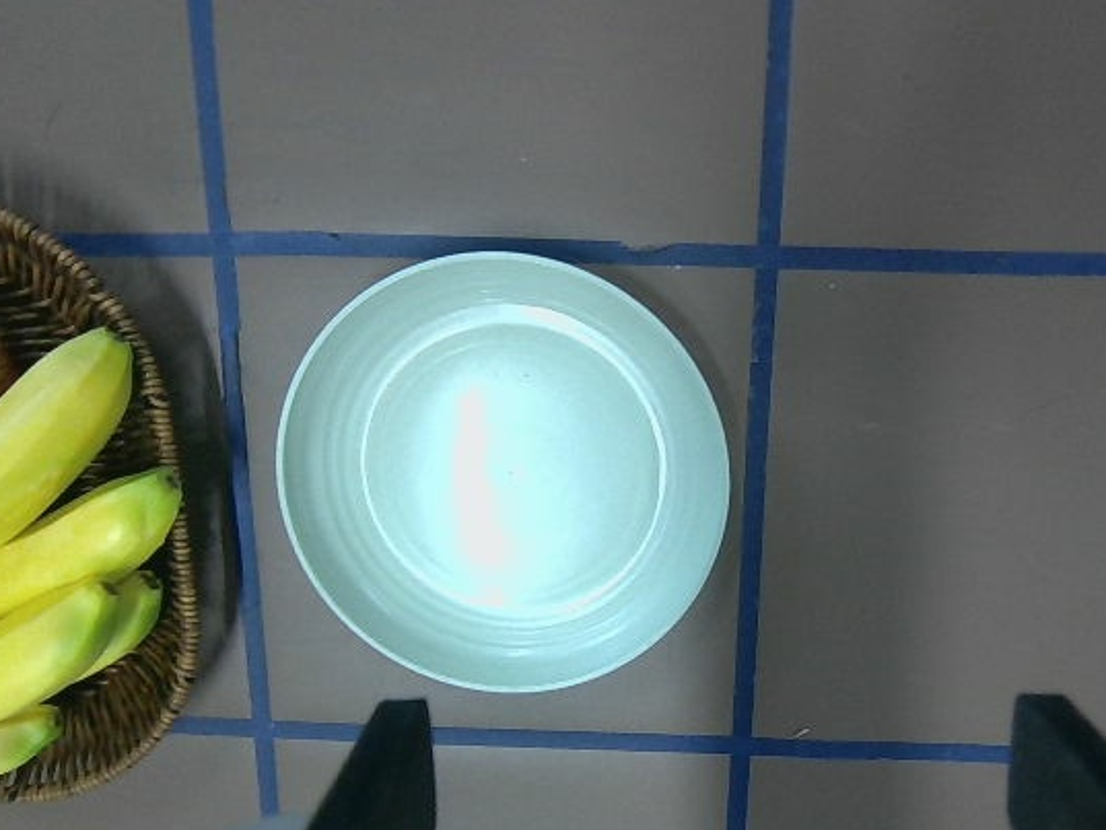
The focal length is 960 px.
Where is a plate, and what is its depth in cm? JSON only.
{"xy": [503, 468], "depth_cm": 43.7}
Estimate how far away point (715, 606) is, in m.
0.460
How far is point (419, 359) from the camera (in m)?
0.423
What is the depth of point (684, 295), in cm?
42.3
